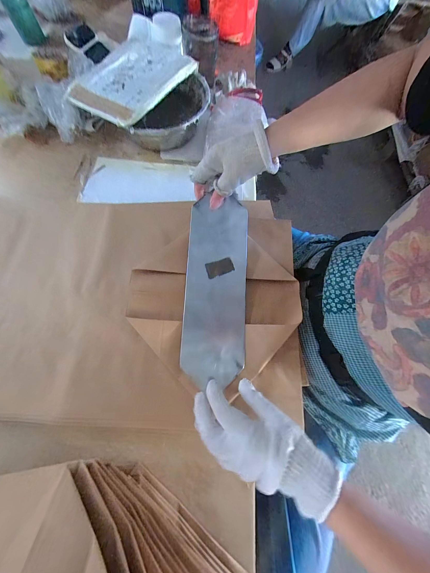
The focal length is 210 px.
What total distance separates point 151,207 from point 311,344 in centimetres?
39.4

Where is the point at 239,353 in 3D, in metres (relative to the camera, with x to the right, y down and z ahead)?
(0.038, 0.106, 0.328)

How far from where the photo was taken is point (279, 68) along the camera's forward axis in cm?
182.1

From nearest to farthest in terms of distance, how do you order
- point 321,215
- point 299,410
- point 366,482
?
point 299,410, point 321,215, point 366,482

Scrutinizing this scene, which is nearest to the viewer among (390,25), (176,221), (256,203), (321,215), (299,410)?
(299,410)

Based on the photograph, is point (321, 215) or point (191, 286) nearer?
point (191, 286)

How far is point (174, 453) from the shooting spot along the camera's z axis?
0.30 m

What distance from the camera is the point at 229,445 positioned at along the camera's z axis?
0.24m

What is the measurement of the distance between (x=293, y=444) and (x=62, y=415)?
0.31 m

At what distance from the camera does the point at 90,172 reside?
462 mm

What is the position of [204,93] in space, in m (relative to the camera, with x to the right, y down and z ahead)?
(-0.022, -0.431, 0.462)

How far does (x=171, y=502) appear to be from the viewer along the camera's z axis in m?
0.28

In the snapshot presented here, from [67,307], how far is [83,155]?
1.217 feet

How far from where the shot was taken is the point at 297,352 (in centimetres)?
33.2

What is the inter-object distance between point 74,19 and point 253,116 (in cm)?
71.0

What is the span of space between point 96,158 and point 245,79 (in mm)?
442

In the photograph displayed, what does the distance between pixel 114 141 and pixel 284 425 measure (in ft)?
2.10

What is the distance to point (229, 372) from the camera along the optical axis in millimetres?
321

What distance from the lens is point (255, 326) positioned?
13.06 inches

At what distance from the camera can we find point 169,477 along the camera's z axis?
0.971ft

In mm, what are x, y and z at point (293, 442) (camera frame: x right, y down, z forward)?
(89, 177, 235)

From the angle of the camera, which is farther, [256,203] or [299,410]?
[256,203]

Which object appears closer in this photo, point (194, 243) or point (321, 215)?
point (194, 243)
